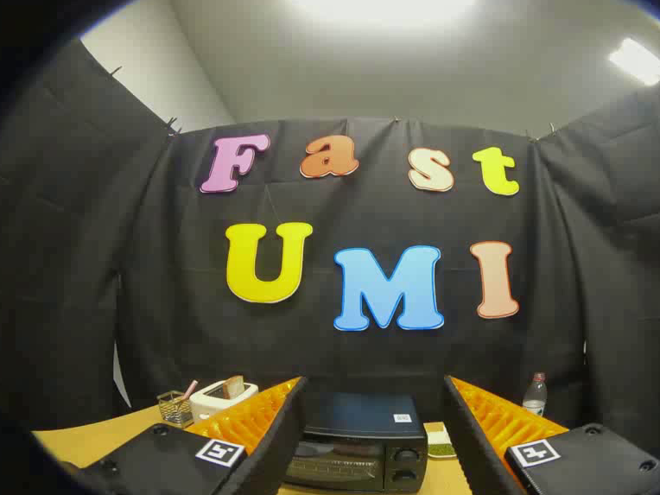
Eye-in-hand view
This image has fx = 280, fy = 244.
the white toaster seen at x=215, y=399 or point x=393, y=309 farther away	point x=393, y=309
the dark toaster oven seen at x=362, y=453 z-depth	30.7 cm
depth order point x=377, y=377 vs point x=462, y=164 - farther	point x=462, y=164
range to point x=417, y=225	97.9 cm
point x=364, y=284 distance to camera	91.0 cm
point x=434, y=310 camera range	84.4 cm
